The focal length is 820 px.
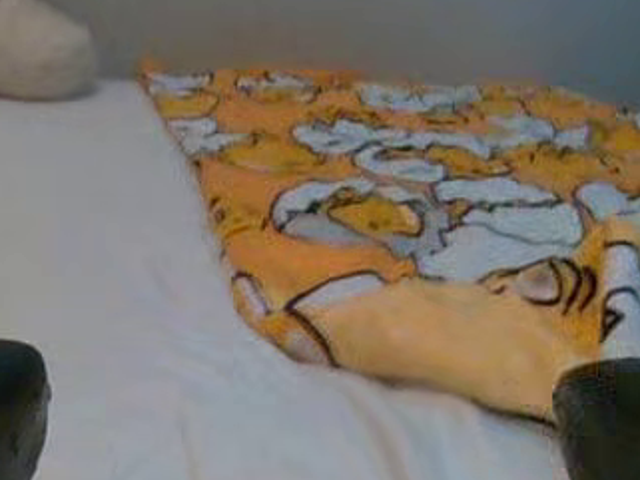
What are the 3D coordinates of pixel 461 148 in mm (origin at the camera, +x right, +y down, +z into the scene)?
(175, -113, 1065)

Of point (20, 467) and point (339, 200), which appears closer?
point (20, 467)

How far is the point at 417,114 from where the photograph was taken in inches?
48.92

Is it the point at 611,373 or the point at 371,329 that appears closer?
the point at 611,373

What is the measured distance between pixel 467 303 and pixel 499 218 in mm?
261

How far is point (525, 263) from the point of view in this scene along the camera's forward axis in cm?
72.9

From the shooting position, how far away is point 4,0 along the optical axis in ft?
3.693

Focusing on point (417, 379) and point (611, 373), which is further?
point (417, 379)

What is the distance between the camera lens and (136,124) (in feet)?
3.476

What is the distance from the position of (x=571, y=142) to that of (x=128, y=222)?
0.652 metres

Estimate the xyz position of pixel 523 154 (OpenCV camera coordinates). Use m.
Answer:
(0.253, -0.105, 1.072)

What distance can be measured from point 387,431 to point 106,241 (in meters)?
0.341

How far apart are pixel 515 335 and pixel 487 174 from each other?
0.450 m

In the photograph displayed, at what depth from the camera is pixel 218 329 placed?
1.898 ft

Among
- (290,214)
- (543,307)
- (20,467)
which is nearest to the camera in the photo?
(20,467)

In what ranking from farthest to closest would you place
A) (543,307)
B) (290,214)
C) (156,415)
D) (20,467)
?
(290,214)
(543,307)
(156,415)
(20,467)

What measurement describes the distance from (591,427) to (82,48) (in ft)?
3.847

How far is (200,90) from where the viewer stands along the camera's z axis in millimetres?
1252

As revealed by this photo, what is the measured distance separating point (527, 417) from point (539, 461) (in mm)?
39

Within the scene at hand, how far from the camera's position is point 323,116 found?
1.169m

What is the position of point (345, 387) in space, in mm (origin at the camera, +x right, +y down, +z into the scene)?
(16, 94, 520)

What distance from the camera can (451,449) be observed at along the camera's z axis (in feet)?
1.550

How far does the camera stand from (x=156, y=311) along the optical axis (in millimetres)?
598
